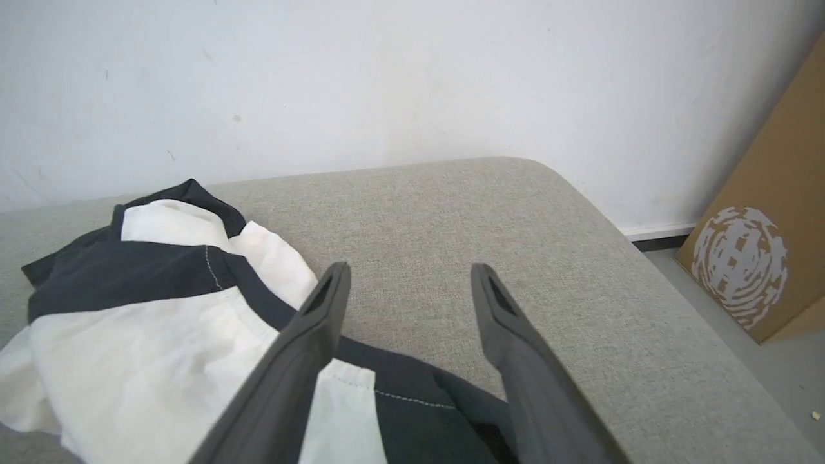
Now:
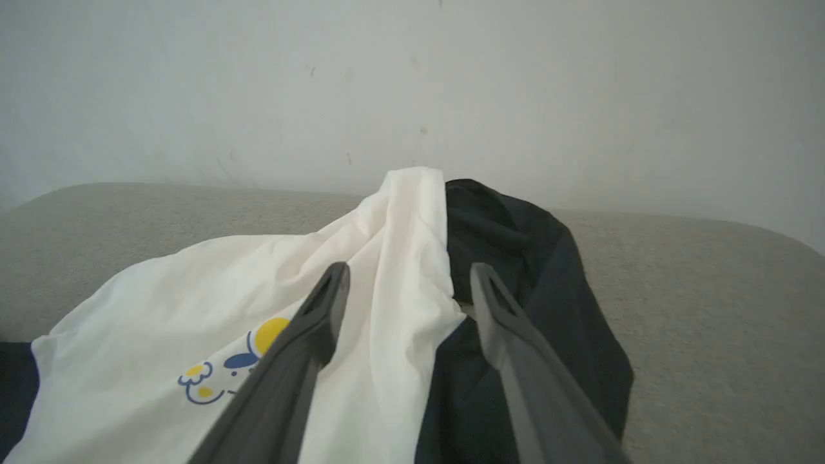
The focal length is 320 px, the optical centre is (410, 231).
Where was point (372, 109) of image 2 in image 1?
[179, 103]
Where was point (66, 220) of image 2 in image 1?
out of view
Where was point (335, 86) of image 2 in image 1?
[133, 85]
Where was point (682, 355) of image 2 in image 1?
[409, 246]
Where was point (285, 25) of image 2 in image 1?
[63, 30]
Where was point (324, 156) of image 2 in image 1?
[143, 157]
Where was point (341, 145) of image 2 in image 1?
[158, 143]
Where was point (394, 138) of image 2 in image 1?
[210, 128]
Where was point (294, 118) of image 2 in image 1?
[98, 122]
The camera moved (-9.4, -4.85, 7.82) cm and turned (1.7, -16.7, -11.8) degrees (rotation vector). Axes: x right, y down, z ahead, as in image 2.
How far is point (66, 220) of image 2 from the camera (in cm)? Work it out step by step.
In image 1: out of view, so can't triangulate
Estimated depth: about 38.0 cm
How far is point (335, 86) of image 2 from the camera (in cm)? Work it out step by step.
In image 1: (133, 85)
Lens distortion: too large to triangulate
Estimated depth: about 43.9 cm
